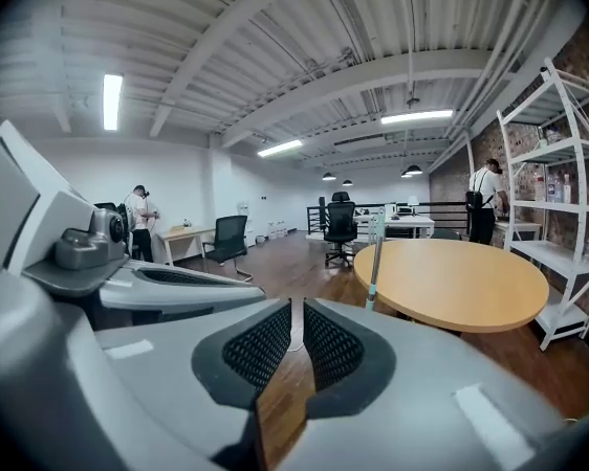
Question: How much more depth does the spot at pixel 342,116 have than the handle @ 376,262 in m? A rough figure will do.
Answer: Approximately 2.3 m.

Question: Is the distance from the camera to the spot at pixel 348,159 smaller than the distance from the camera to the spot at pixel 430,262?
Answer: No.

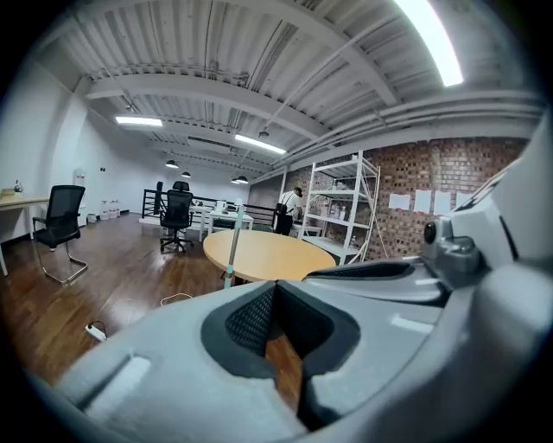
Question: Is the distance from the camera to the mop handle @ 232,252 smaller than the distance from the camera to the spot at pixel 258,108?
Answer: Yes.

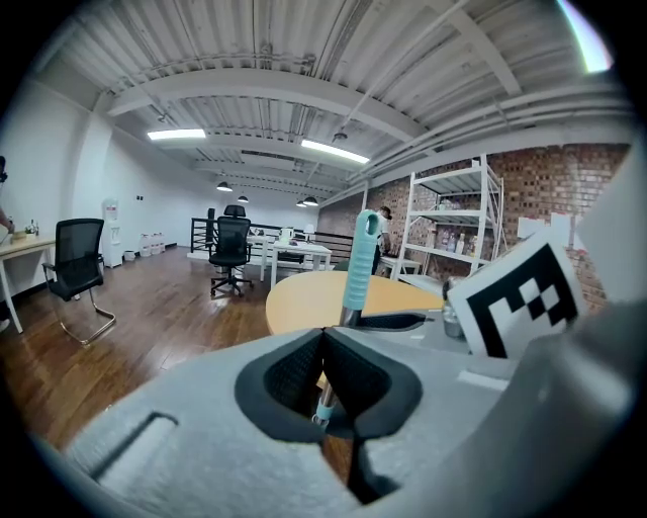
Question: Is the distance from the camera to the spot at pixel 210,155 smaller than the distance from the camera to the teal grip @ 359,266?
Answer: No.

